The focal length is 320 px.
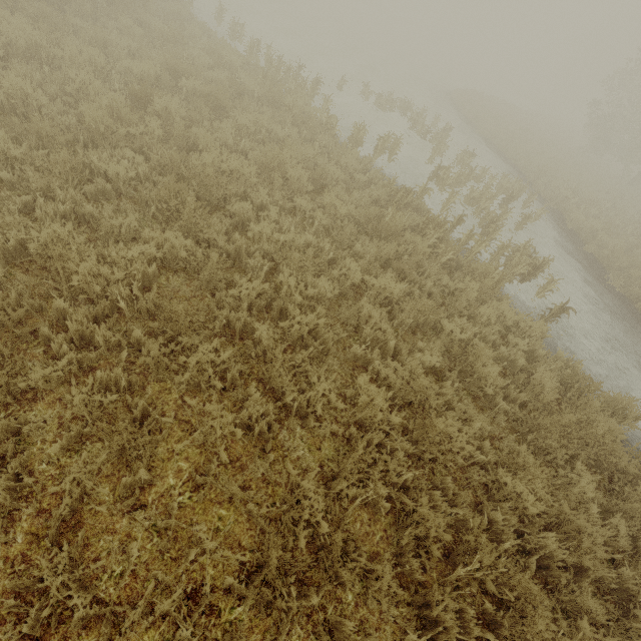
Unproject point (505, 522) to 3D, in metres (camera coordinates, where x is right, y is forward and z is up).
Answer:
(2.01, 3.48, -2.19)

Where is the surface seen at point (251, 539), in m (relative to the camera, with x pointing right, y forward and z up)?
(-0.60, 2.81, -1.92)

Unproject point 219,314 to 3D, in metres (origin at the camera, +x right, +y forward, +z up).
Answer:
(-1.24, 3.96, 0.07)

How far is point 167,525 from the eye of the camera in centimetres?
259

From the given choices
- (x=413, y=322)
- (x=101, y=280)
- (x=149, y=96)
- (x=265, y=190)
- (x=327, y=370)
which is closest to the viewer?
(x=101, y=280)

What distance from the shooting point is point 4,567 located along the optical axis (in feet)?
7.27

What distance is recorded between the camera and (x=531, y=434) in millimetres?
4387

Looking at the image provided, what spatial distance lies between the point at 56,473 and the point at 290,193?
18.2ft

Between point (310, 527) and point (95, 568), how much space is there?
1.66 meters

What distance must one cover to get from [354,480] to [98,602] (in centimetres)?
204

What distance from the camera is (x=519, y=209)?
12.4 meters

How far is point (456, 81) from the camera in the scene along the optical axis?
33.4m

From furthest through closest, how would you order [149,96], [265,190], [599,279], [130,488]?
[599,279] > [149,96] > [265,190] > [130,488]

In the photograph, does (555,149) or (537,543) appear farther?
(555,149)

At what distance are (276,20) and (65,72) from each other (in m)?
21.0

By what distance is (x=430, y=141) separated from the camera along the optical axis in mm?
13508

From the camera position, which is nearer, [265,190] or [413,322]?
[413,322]

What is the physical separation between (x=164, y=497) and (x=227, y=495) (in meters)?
0.54

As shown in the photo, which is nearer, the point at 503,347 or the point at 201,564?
the point at 201,564

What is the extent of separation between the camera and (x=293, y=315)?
168 inches

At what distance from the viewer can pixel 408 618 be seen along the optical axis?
113 inches
